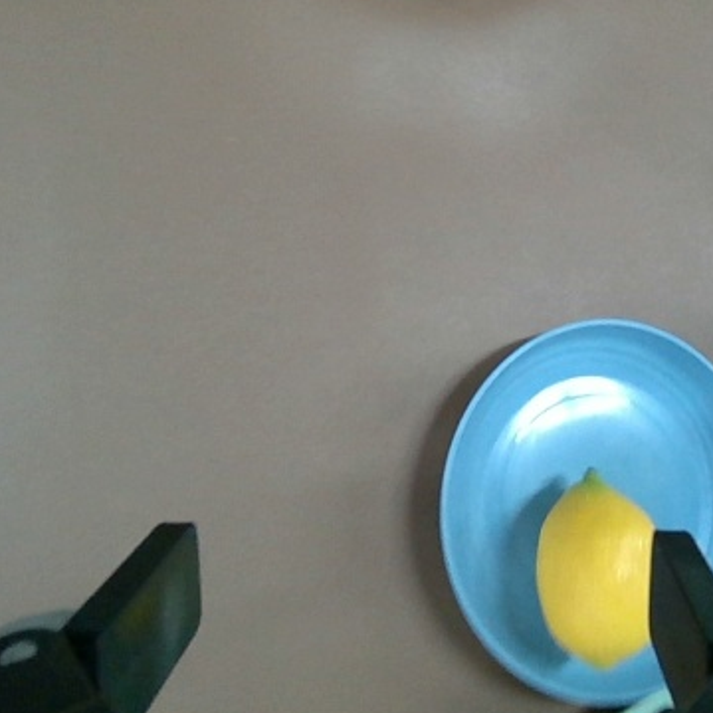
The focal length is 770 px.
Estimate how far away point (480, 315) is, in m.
0.43
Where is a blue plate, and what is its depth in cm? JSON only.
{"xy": [614, 397], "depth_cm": 43.7}
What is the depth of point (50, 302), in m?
0.35
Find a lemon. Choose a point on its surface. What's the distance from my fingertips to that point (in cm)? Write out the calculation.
Where the fingertips would meet: pixel (425, 566), depth ≈ 16.4 cm
Lemon: pixel (597, 535), depth ≈ 35.8 cm
Ahead = object depth − fingertip depth = 35.8 − 16.4 = 19.4 cm
Right of the fingertips ≈ 6.8 cm
Down from the fingertips ≈ 5.9 cm
Straight-line distance = √(ahead² + right² + down²) = √(19.4² + 6.8² + 5.9²) = 21.4 cm
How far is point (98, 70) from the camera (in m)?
0.38
